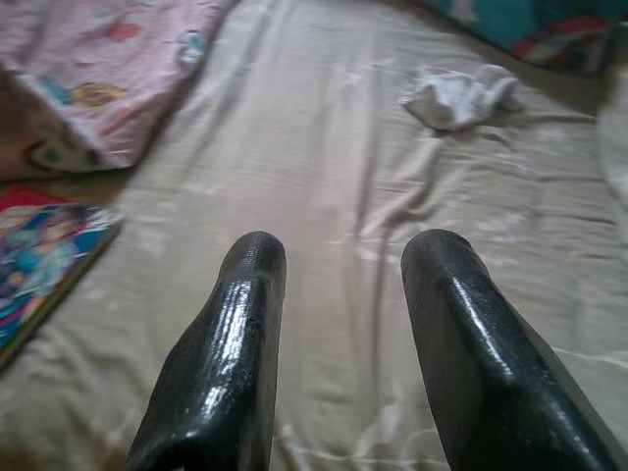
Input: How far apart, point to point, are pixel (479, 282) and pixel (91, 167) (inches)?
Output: 20.3 inches.
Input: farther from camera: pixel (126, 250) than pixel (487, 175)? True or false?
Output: False.
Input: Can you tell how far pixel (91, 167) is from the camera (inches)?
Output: 18.9 inches.
